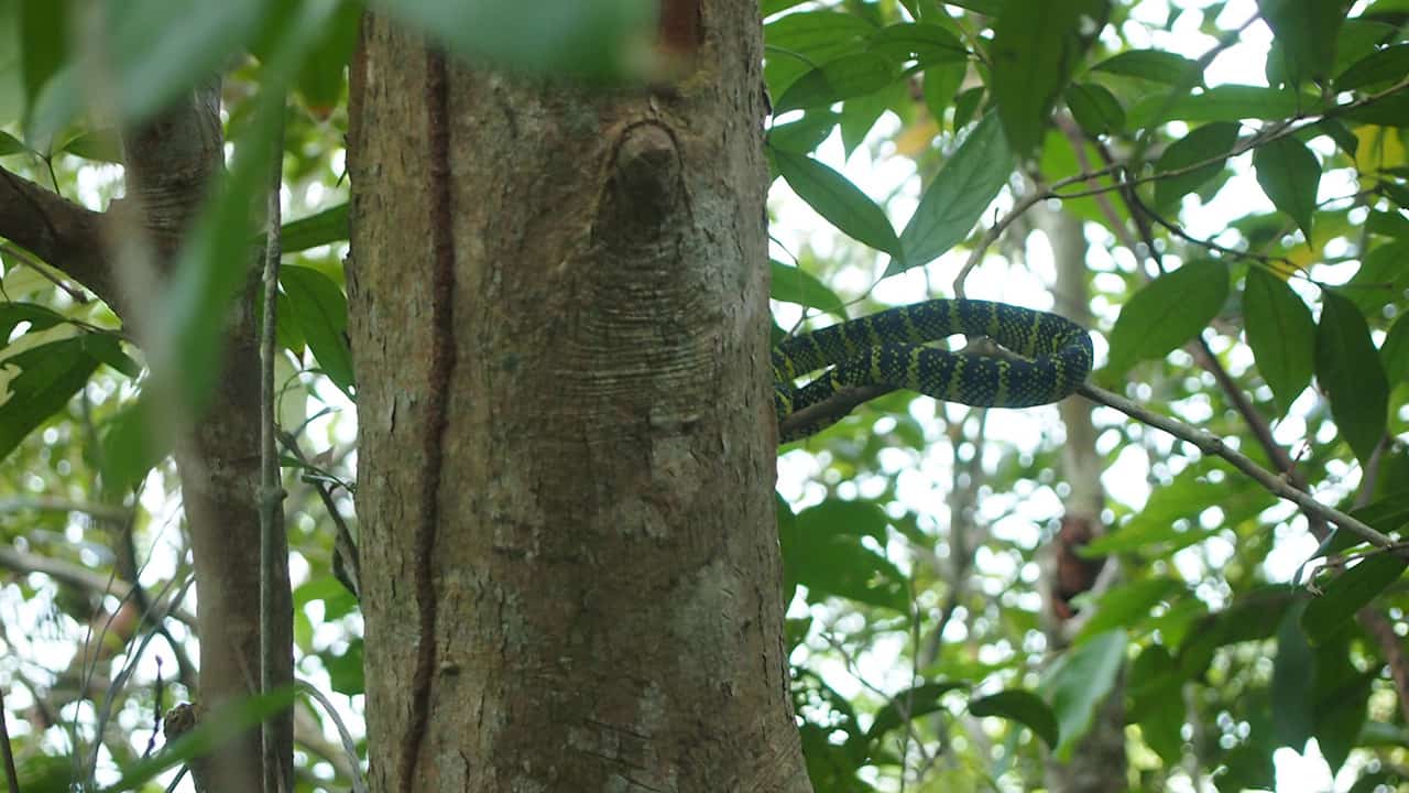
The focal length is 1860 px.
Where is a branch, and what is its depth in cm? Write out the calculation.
Position in the image: (1243, 466)
Edge pixels: (1088, 384), (1407, 553)
Size in pixels = sqrt((1407 - 1088)^2 + (553 - 384)^2) = 361 px
Actual size: about 21.1 cm
Depth = focal length * actual size / size in pixels = 1860 * 21.1 / 361 = 108.7 cm
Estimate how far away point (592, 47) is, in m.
0.549
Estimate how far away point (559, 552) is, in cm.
83.9
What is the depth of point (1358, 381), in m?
1.181
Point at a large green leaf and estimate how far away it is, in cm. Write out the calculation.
Position in the image: (1352, 375)
Edge pixels: (1330, 291), (1368, 459)
Size in pixels = sqrt((1368 - 1330)^2 + (459 - 291)^2) = 172 px
Actual size: about 10.9 cm
Depth = focal length * actual size / size in pixels = 1860 * 10.9 / 172 = 117.9 cm
